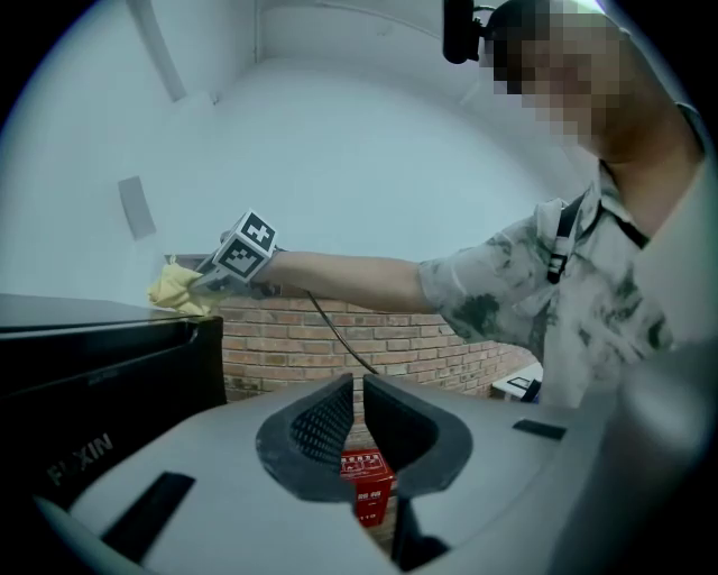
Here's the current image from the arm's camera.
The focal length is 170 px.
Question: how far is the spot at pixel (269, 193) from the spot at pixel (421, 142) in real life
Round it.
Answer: about 35 inches

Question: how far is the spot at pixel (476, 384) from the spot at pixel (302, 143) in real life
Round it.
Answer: about 64 inches

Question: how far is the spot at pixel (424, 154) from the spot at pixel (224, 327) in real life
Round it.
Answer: about 52 inches

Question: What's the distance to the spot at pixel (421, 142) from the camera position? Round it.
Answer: about 31 inches

